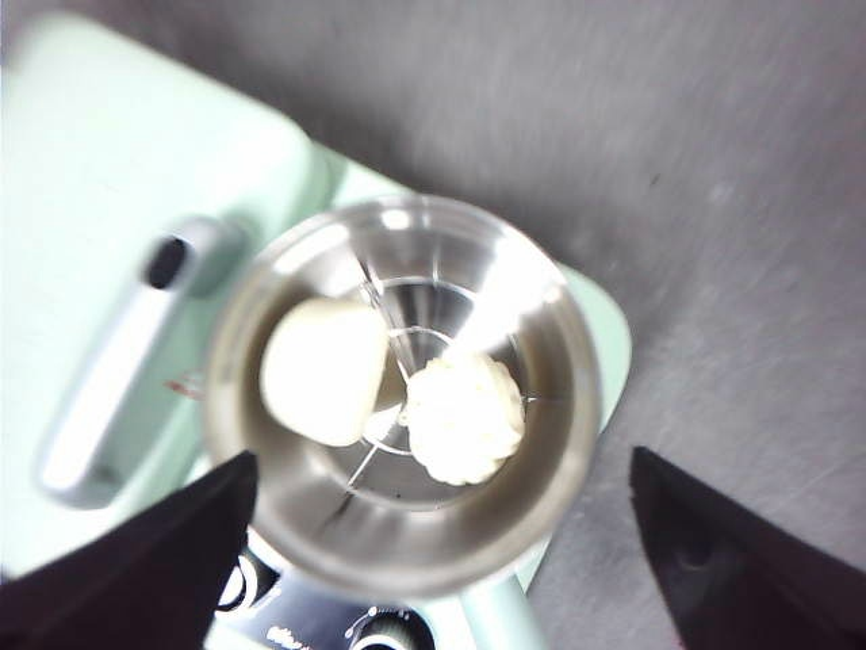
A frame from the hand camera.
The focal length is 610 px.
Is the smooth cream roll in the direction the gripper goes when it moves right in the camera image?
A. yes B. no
B.
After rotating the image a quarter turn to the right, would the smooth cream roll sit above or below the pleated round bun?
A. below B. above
B.
